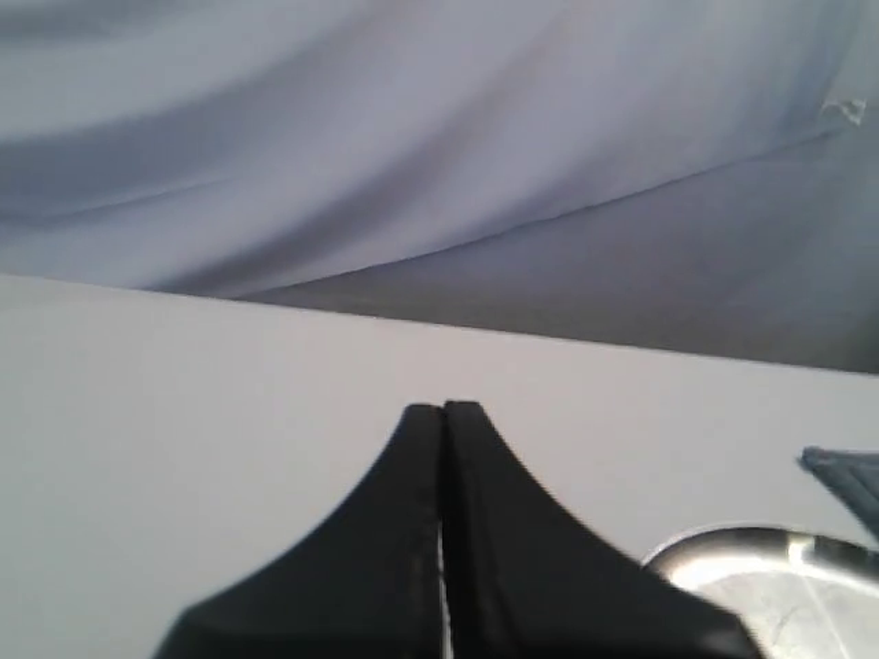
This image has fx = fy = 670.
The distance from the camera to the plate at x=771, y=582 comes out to 16 inches.
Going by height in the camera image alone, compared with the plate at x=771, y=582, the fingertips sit higher.
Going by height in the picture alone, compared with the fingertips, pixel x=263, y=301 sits higher.
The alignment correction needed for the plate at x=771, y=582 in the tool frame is 8 inches right and 9 inches down.
